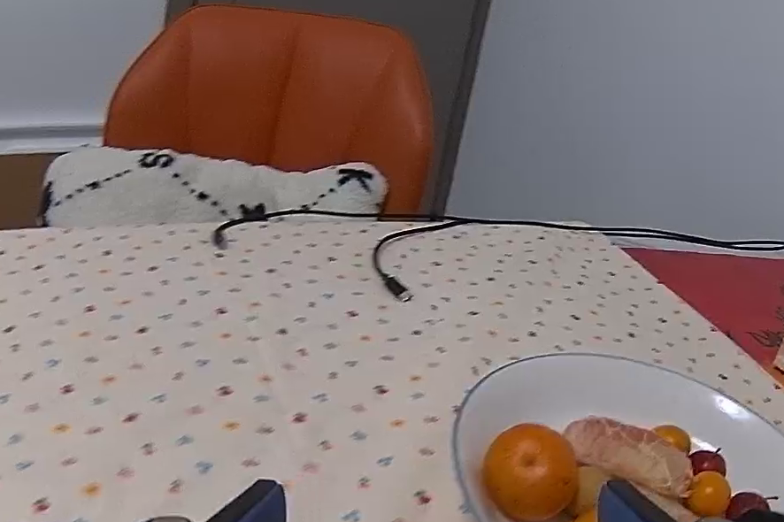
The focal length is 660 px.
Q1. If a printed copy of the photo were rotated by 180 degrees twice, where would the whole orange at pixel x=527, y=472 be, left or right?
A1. Right

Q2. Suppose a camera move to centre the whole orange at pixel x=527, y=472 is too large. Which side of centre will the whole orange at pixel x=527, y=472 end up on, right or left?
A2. Left

